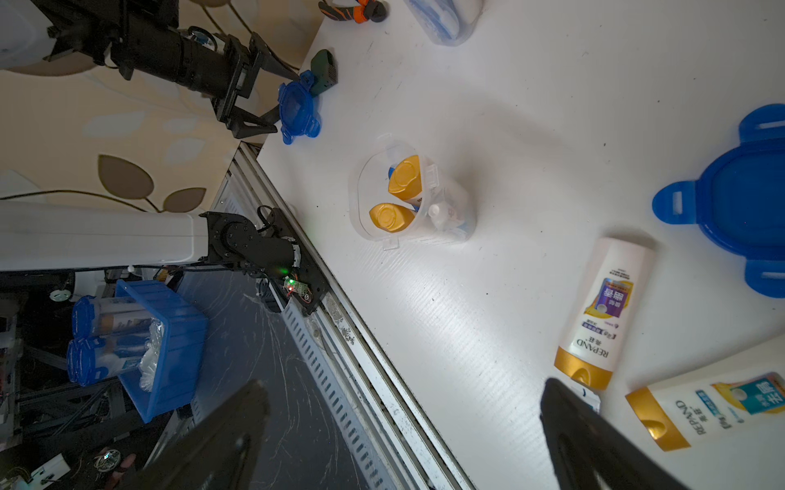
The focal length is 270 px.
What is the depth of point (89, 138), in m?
0.467
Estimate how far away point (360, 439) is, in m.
0.369
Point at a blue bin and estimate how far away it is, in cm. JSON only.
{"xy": [184, 320], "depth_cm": 56.9}
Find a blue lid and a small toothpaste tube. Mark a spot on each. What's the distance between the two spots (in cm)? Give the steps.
Blue lid: pixel (301, 121), depth ≈ 48.0 cm
Small toothpaste tube: pixel (620, 262), depth ≈ 22.5 cm
Gap across the image ≈ 41.1 cm
Depth gap = 48.0 - 22.5 = 25.5 cm
Total distance = √(gap across the image² + depth gap²) = √(41.1² + 25.5²) = 48.4 cm
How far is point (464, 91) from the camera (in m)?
0.334
